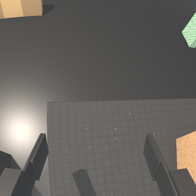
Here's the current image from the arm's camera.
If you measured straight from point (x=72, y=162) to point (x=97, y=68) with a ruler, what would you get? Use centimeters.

98.8

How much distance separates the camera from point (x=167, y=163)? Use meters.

0.201

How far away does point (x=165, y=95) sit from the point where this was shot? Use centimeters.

113.9

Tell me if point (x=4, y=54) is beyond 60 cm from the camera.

Yep.

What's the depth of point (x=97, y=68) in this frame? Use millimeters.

1133

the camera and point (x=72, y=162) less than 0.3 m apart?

Yep.

